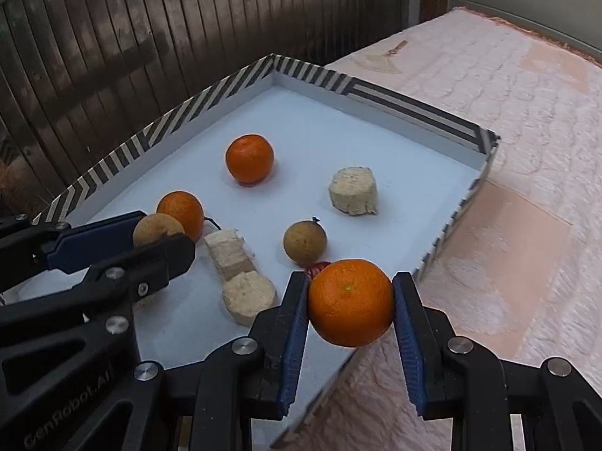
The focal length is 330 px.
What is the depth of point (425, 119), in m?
0.234
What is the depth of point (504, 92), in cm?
31.2
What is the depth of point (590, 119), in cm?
28.8
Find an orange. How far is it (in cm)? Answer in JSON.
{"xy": [352, 308], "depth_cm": 10.2}
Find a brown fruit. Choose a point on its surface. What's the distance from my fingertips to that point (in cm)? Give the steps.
Where the fingertips would meet: at (347, 289), depth ≈ 12.9 cm
Brown fruit: at (304, 240), depth ≈ 17.1 cm
Ahead = object depth − fingertip depth = 17.1 − 12.9 = 4.2 cm
Right of the fingertips ≈ -2.2 cm
Down from the fingertips ≈ -1.5 cm
Distance = √(ahead² + right² + down²) = √(4.2² + (-2.2)² + (-1.5)²) = 5.0 cm
